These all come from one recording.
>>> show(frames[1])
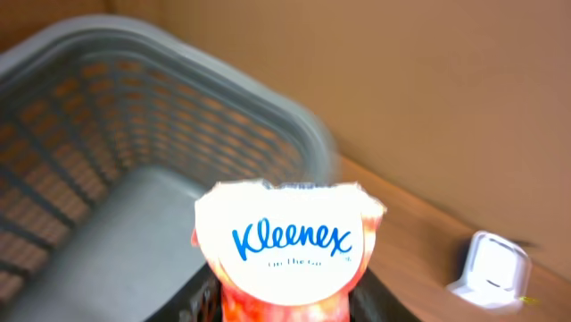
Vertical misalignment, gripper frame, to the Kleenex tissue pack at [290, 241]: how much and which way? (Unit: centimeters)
Up 2.8 cm.
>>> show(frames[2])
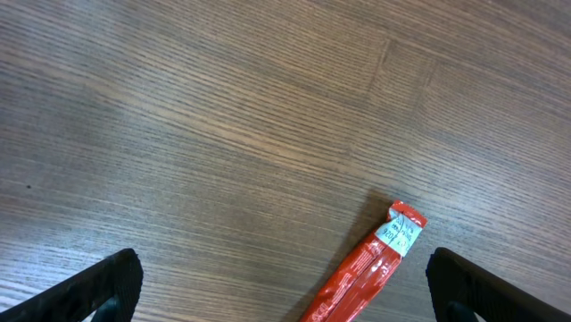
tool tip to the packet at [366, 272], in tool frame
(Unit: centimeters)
Right 5.5 cm / down 8.2 cm / forward 7.3 cm.
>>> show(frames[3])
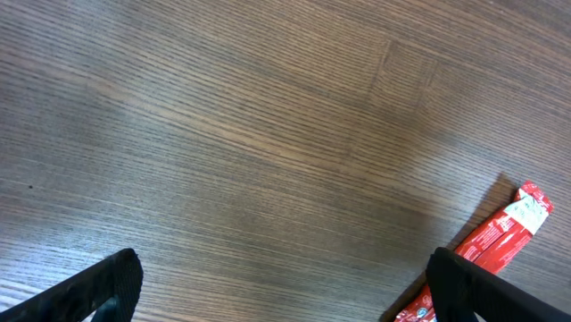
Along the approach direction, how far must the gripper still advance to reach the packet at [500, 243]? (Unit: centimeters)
9.7 cm.
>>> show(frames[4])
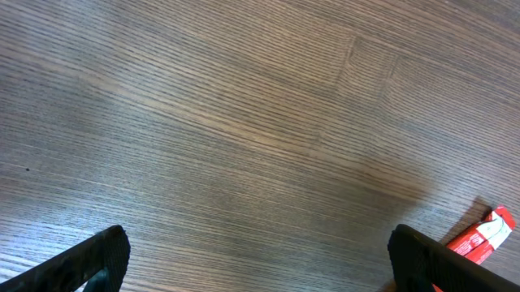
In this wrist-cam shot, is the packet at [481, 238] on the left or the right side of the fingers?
Right.
